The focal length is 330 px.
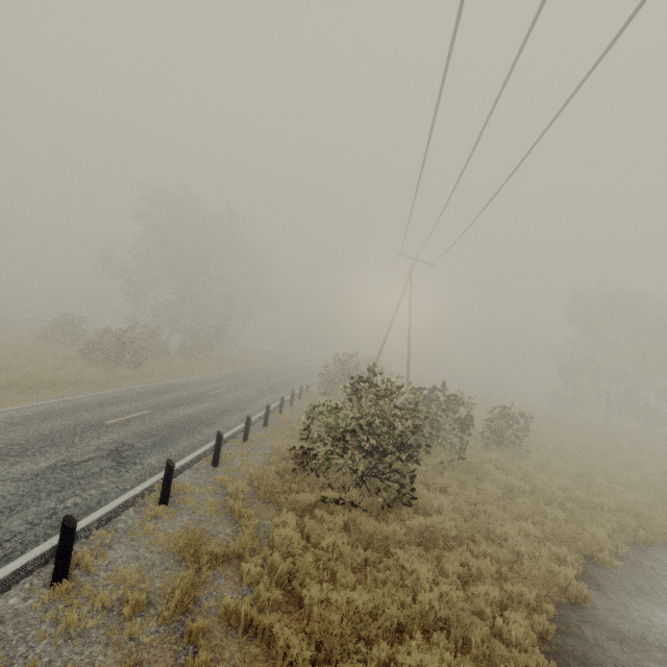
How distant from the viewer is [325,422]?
9.84 m

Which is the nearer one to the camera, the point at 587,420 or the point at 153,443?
the point at 153,443

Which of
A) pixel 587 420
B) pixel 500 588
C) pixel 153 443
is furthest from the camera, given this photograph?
pixel 587 420

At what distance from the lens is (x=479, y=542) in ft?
26.8

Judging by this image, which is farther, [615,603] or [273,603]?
[615,603]

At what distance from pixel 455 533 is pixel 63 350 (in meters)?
29.7

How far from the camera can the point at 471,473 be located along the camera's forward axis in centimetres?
1259

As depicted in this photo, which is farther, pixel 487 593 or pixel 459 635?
pixel 487 593

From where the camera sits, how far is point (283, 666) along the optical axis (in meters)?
4.32

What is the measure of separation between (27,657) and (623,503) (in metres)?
15.5

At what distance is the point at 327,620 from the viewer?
477 centimetres

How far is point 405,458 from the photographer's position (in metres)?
8.30

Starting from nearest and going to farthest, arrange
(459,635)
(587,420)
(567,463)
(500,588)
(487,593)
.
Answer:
(459,635) < (487,593) < (500,588) < (567,463) < (587,420)

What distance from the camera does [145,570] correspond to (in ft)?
18.4

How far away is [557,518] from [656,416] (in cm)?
3260

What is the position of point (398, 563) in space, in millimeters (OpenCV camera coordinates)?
(1344, 4740, 6879)

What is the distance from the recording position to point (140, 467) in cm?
880

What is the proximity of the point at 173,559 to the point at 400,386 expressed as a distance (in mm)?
5736

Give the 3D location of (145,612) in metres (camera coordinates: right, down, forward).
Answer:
(-2.72, 4.03, 4.82)

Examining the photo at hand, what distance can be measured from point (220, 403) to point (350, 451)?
407 inches

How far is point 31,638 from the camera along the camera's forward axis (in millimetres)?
4195
